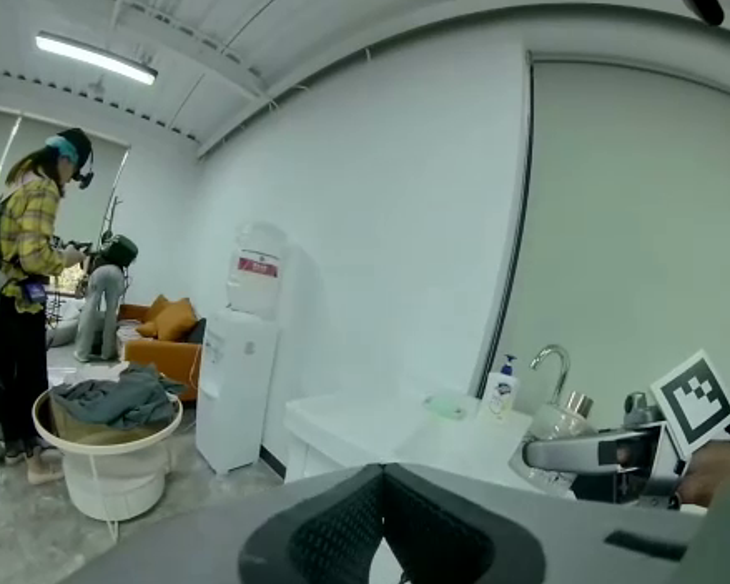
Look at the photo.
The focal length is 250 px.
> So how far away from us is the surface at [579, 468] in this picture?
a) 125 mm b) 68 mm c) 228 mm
a
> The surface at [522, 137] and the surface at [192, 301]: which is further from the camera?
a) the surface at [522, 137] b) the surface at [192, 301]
b
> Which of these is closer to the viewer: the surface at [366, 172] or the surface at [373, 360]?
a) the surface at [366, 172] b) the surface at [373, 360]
b
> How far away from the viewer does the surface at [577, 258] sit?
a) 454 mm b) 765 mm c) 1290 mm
b
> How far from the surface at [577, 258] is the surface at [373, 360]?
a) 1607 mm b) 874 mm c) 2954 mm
b
